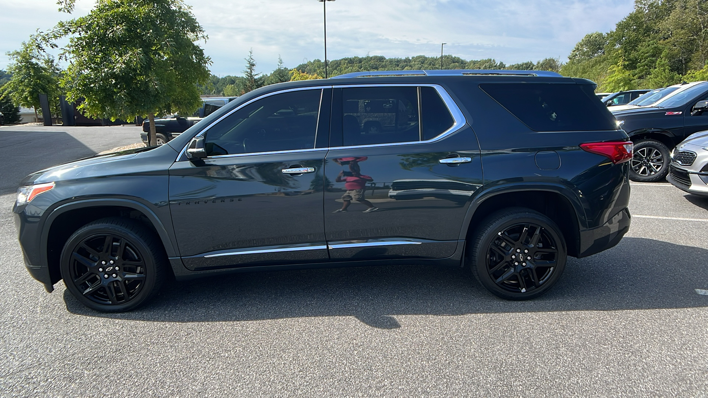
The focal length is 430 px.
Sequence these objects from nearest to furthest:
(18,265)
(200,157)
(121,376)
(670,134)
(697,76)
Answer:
(121,376)
(200,157)
(18,265)
(670,134)
(697,76)

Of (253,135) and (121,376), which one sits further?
(253,135)

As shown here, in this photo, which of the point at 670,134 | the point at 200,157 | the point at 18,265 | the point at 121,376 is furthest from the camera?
the point at 670,134

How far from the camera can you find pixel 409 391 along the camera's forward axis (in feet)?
8.37

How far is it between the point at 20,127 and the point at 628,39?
56.6 m

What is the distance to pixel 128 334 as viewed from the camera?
327 cm

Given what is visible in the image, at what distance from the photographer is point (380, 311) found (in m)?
3.53

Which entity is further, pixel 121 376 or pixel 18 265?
pixel 18 265

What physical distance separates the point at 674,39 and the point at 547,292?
51.4 metres

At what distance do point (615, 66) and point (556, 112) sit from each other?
5066 cm

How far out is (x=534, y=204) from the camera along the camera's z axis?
12.6 feet

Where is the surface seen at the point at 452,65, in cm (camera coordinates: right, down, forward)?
(1483, -2025, 6500)

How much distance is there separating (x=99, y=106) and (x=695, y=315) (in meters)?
11.4

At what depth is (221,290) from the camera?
400cm

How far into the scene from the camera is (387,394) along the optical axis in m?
2.52

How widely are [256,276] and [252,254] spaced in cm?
89

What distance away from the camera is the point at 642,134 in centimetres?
841

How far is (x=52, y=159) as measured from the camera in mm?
12992

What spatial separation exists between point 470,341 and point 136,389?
2203 millimetres

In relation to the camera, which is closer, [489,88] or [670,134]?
[489,88]

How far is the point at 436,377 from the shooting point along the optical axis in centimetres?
267

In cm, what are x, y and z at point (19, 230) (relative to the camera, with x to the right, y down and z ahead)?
(-271, 25, 348)

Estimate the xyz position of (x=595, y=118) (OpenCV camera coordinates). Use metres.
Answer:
(2.06, -0.69, 3.67)
